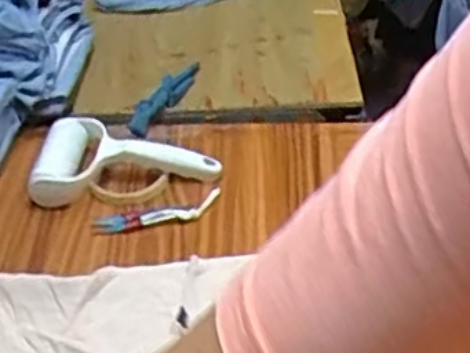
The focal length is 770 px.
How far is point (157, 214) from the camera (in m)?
0.78
